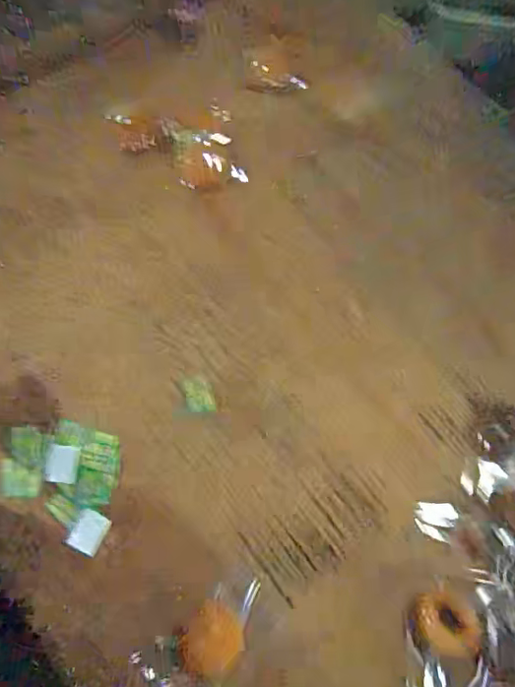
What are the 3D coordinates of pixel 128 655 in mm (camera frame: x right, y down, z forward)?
(-160, 386, 687)

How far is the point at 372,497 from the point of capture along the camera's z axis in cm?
78.8

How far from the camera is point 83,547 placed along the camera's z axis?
0.738 m

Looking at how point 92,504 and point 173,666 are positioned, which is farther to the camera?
point 92,504

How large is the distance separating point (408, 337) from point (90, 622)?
573mm

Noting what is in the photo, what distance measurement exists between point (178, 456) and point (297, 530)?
0.648 feet

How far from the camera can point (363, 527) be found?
0.777 meters

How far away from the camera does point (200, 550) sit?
0.768 metres

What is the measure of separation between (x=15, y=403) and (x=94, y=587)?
0.267 meters

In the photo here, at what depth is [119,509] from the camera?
780 millimetres

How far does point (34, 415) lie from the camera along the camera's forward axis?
772 mm

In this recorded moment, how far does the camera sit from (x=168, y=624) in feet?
2.357

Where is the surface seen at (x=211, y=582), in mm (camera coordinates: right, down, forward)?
(-62, 321, 749)

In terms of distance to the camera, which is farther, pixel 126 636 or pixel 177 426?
pixel 177 426

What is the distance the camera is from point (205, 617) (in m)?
0.727

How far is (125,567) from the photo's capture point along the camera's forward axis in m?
0.746

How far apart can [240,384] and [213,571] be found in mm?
260

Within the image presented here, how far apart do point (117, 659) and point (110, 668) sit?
1.7cm

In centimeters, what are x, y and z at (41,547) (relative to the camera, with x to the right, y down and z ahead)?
(-28.1, 26.6, 72.7)

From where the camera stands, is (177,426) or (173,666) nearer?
(173,666)

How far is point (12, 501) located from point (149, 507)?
180 mm
